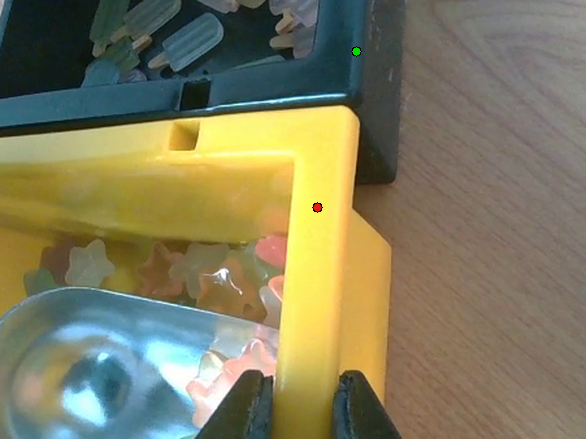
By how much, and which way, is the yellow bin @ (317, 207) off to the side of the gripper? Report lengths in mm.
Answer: 2 mm to the right
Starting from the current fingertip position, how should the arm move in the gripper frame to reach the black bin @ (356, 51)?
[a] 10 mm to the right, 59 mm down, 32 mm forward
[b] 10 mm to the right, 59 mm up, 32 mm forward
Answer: [b]
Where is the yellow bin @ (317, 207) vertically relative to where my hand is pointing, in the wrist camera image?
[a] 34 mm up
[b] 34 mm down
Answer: [a]
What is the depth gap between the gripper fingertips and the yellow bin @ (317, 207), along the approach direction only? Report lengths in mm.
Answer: 12 mm
